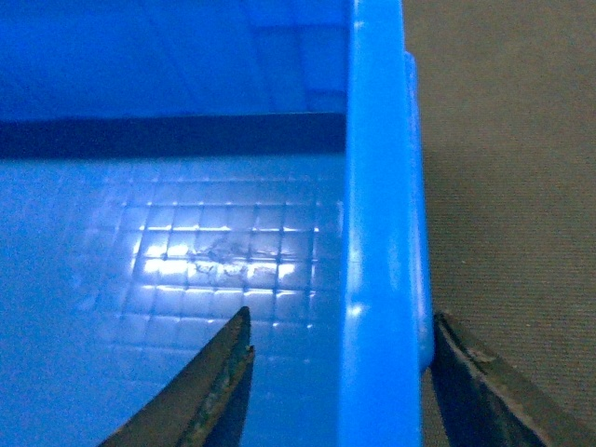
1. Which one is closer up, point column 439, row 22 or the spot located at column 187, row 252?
The spot located at column 187, row 252
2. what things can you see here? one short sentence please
there's a shiny blue plastic thing with a raised edge, two dark gripper fingers, and a dull grey-brown surface on the right.
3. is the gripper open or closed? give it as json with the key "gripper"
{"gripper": "open"}
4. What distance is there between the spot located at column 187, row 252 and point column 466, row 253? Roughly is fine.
20 cm
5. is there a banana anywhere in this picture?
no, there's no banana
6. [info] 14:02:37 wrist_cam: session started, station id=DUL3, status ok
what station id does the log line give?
DUL3
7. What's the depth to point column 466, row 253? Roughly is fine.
26 cm
